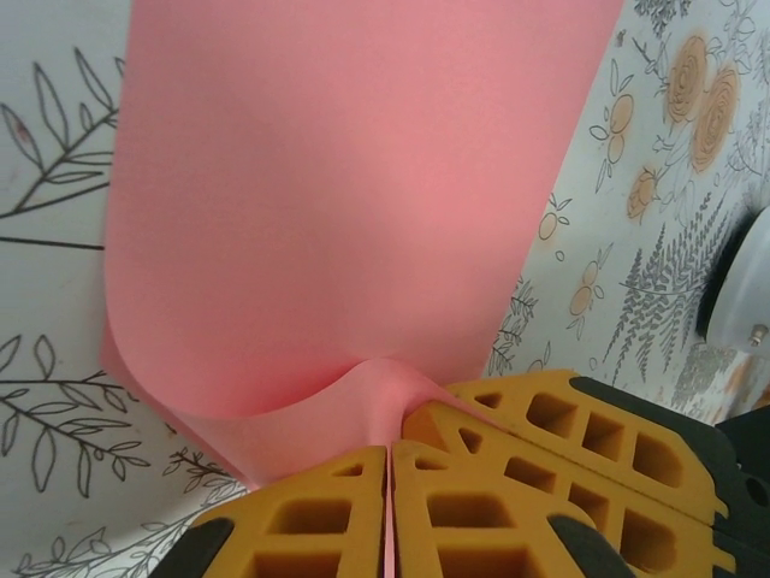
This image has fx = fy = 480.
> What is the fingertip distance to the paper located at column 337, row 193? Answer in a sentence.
The gap from the gripper tips to the paper located at column 337, row 193 is around 5 centimeters.
